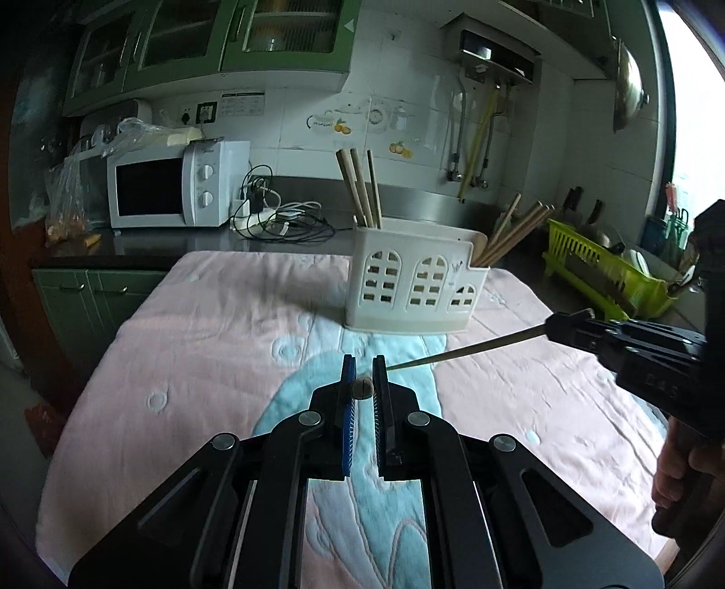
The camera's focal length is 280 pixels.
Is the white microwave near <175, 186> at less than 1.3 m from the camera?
yes
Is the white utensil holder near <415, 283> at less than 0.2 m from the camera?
no
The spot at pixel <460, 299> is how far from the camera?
0.378 m
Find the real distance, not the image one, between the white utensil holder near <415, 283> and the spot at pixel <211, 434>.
0.288 m
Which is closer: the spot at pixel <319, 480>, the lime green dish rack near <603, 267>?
the spot at pixel <319, 480>
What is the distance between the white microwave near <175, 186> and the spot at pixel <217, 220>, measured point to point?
0.171 m
